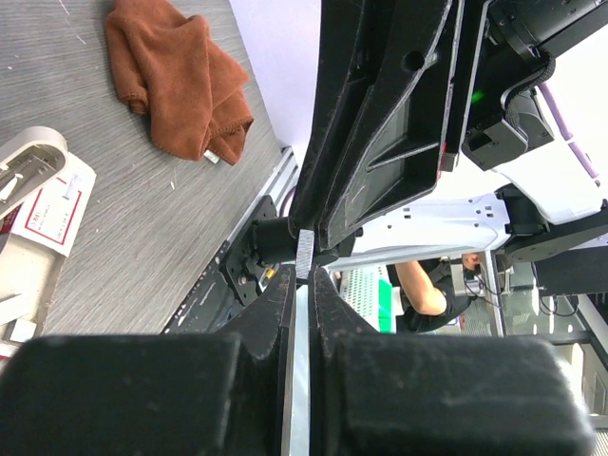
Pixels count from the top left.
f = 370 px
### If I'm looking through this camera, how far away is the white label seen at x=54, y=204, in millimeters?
~242 millimeters.

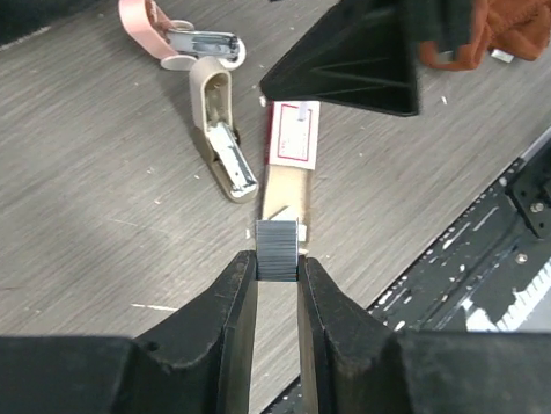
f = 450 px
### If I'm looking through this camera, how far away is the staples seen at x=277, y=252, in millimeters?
~137 millimeters.

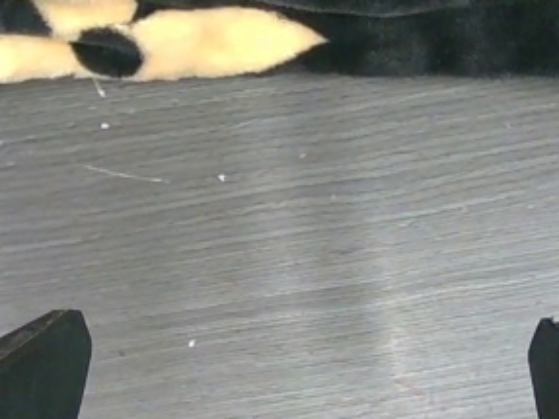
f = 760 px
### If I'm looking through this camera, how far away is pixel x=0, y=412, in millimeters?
~110 millimeters.

